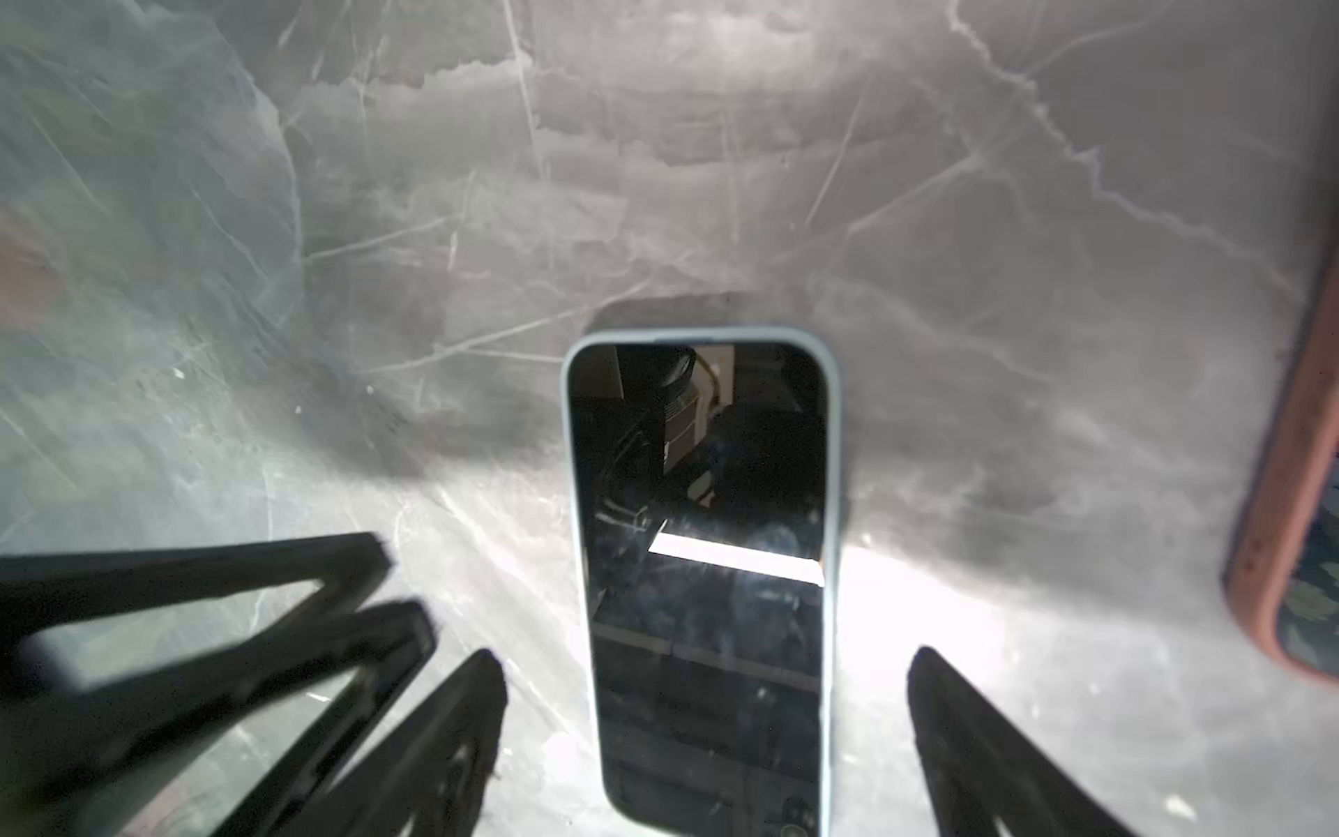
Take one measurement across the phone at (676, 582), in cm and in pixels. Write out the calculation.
True size ≈ 8.0 cm
Endpoints: (579, 582), (835, 582)
Size in the image = 835 - 579 = 256 px
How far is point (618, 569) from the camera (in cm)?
14.7
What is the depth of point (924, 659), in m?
0.088
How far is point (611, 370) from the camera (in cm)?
13.3
